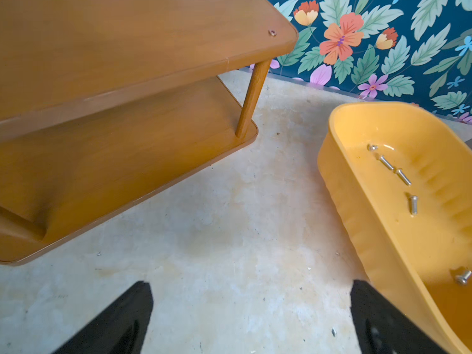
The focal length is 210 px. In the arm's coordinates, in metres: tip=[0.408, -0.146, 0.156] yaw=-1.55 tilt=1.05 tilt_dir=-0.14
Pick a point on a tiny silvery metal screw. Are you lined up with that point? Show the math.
Tiny silvery metal screw: pixel (462, 278)
Where the gripper would land if lowered vertically: (221, 301)
Offset right in the picture ~ 0.266 m
Offset up in the picture ~ 0.019 m
Picture right, in the arm's axes = (cos(yaw), sin(yaw)) = (cos(-1.55), sin(-1.55)) = (0.021, -1.000)
Picture up, in the arm's axes = (-sin(yaw), cos(yaw)) = (1.000, 0.021)
Move = offset right * picture right + offset up * picture up = 0.266 * (0.021, -1.000) + 0.019 * (1.000, 0.021) = (0.025, -0.266) m
New position = tip + move = (0.408, -0.146) + (0.025, -0.266) = (0.433, -0.412) m
Length of the move = sqrt(0.025**2 + (-0.266)**2) = 0.267 m
Lined up (within 0.02 m)? 0.267 >= 0.02, so no
